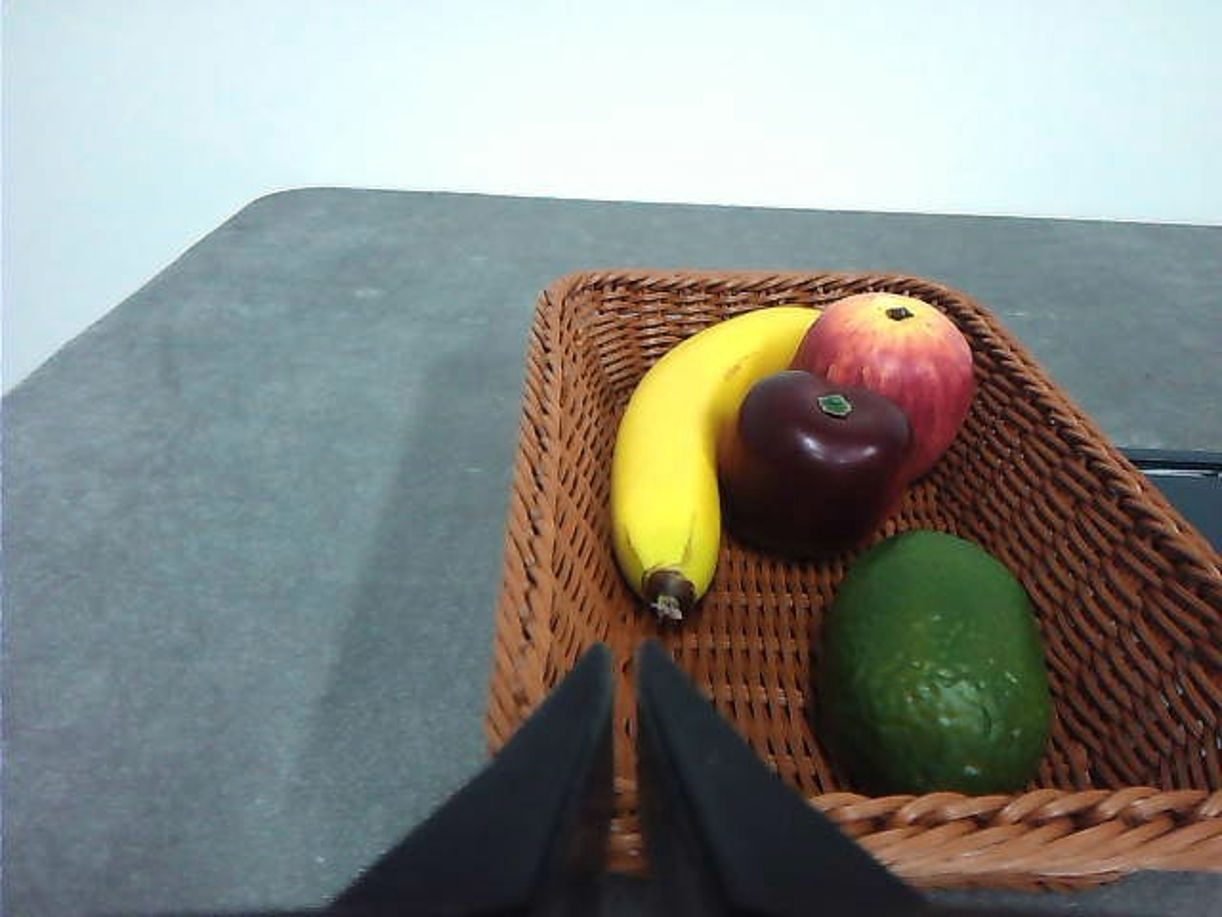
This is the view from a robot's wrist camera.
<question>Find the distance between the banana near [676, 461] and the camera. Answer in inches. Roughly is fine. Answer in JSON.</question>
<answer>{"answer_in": 11}</answer>
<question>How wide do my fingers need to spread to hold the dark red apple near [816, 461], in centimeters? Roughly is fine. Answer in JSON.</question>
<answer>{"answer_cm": 6}</answer>
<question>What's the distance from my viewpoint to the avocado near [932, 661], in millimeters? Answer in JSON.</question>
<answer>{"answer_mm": 209}</answer>
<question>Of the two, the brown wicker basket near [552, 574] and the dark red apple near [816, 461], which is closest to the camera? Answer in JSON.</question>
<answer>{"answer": "brown wicker basket"}</answer>
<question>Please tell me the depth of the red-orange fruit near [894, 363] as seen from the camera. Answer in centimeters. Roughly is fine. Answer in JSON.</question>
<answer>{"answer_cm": 31}</answer>
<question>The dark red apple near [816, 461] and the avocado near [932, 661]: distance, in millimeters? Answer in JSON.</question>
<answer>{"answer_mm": 80}</answer>
